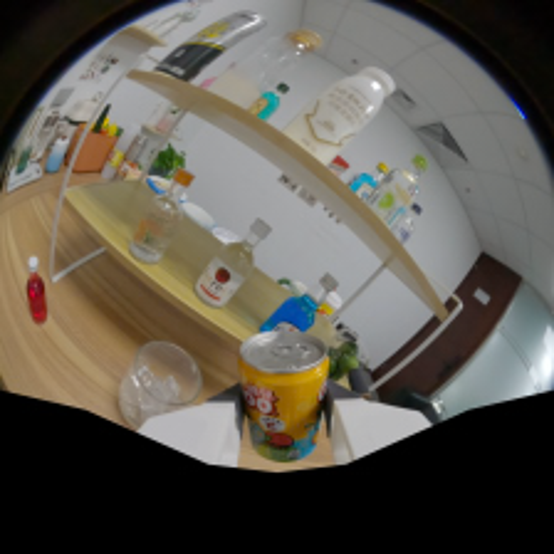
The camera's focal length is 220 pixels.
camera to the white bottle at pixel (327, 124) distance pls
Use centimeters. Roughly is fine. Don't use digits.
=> Fourteen centimetres
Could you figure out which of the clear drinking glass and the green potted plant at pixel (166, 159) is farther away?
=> The green potted plant
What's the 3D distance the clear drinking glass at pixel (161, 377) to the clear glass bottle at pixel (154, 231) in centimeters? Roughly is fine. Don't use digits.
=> Sixteen centimetres
